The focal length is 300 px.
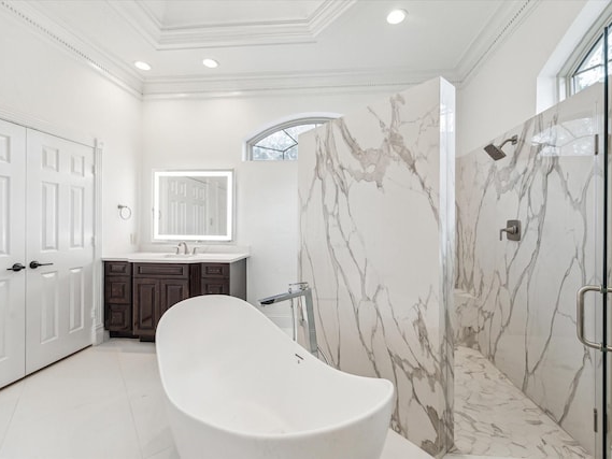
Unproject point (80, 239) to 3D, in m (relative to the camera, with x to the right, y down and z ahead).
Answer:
(-2.07, 0.09, 2.82)

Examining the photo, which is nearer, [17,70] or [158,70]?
[17,70]

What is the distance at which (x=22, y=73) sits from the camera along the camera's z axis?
229cm

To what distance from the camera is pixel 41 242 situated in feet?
8.07

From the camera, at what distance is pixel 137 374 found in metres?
2.42

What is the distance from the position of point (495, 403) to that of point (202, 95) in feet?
12.8

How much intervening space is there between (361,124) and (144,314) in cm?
270

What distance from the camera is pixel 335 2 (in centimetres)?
233

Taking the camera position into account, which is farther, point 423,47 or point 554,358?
point 423,47

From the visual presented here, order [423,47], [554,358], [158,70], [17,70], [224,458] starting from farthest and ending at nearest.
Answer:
[158,70]
[423,47]
[17,70]
[554,358]
[224,458]

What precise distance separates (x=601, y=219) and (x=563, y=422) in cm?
112

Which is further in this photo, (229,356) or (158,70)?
(158,70)

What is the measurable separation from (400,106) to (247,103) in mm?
2386

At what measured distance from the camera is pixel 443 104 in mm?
1354

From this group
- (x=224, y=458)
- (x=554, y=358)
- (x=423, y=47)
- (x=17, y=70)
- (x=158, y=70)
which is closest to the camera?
(x=224, y=458)

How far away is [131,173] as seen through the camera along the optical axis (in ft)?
11.4

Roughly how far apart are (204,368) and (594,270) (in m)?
2.13

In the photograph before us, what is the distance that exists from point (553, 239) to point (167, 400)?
6.74ft

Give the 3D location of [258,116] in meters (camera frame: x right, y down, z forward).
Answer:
(-0.53, -1.29, 3.43)

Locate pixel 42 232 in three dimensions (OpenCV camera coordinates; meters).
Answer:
(-2.11, 0.03, 2.47)

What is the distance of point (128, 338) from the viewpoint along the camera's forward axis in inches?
124

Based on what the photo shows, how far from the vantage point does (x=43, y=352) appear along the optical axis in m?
2.47

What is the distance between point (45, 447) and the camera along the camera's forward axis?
5.28 ft
